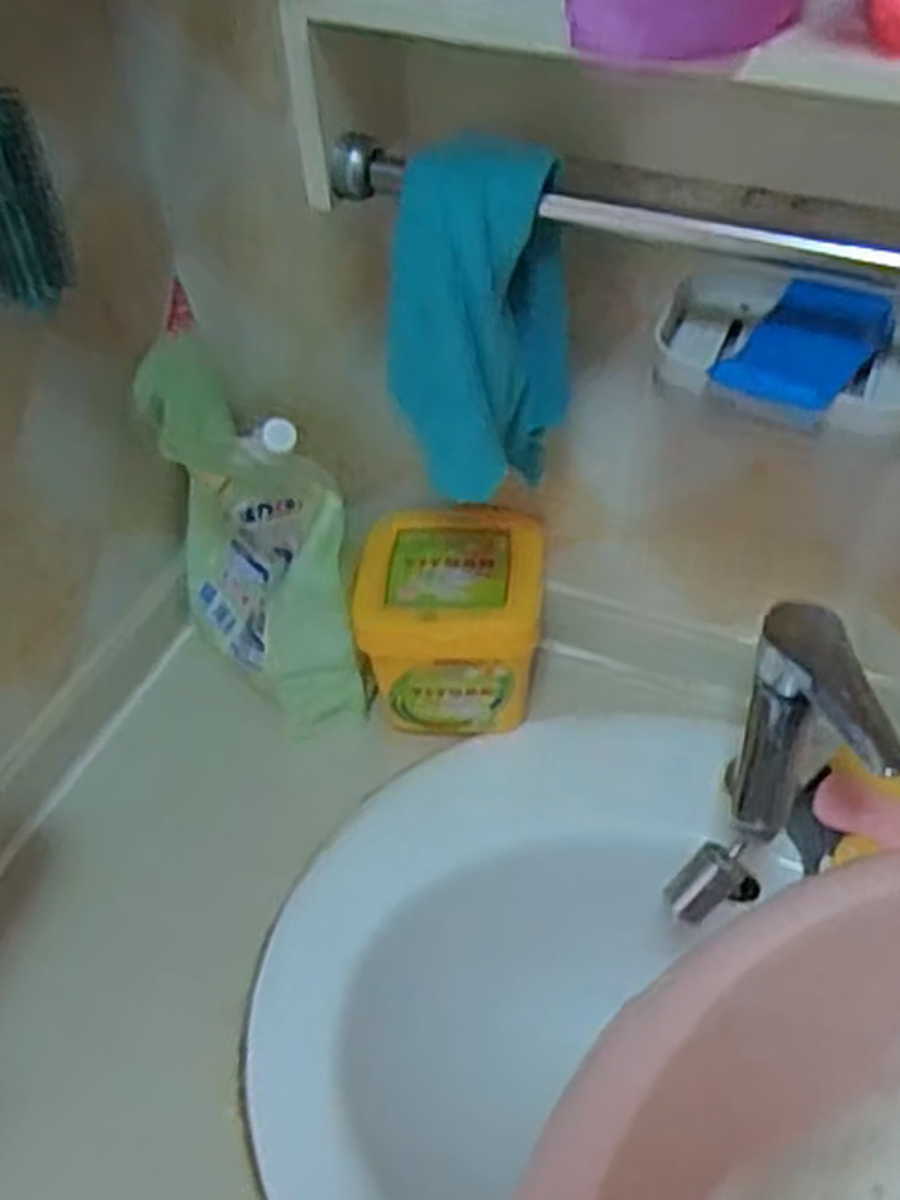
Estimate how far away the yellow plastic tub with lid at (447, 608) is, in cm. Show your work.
Edge pixels: (447, 507), (446, 736)
True size ≈ 15.2 cm
Size in pixels = √((447 - 446)² + (736 - 507)²) = 229 px
Focal length ≈ 1140 px
Depth = focal length × true size / size in pixels = 1140 × 15.2 / 229 = 75.7 cm
